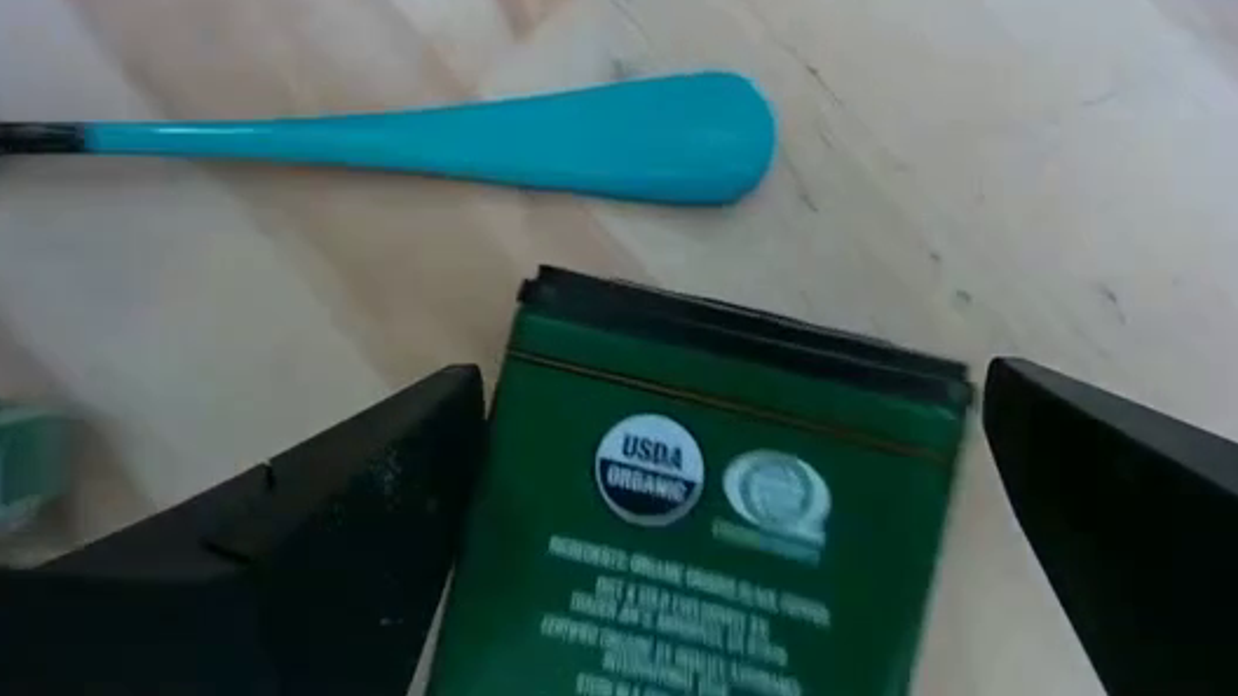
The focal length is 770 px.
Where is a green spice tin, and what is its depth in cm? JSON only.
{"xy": [709, 502], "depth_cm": 9.2}
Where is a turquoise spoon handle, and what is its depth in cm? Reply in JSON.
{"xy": [439, 139], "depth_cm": 12.4}
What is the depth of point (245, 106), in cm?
13.1
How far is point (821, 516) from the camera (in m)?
0.09
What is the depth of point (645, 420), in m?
0.09
